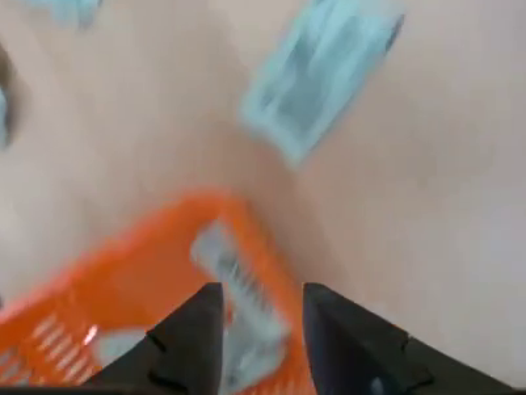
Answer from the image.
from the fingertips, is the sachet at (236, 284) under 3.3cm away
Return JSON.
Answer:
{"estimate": false}
